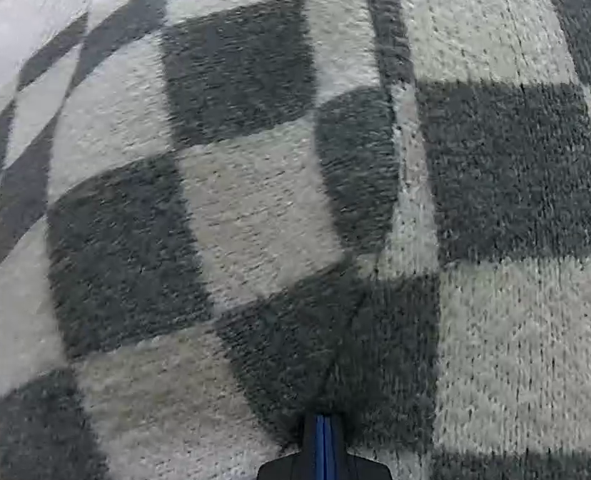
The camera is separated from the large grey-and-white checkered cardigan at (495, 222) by eleven centimetres.
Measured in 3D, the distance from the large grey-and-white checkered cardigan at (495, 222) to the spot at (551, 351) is four centimetres.
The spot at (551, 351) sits ten centimetres from the camera.
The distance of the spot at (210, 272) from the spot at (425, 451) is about eight centimetres.
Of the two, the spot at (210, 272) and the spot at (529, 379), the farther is the spot at (210, 272).
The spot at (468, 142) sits twelve centimetres from the camera.
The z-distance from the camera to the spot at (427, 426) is ten centimetres.
